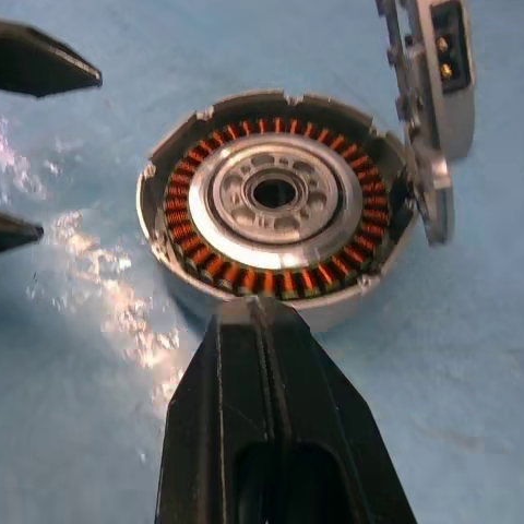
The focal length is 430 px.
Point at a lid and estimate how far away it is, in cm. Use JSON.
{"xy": [431, 57], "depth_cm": 9.9}
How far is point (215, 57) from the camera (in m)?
0.251
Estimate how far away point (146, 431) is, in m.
0.151
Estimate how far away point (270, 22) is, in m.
0.263
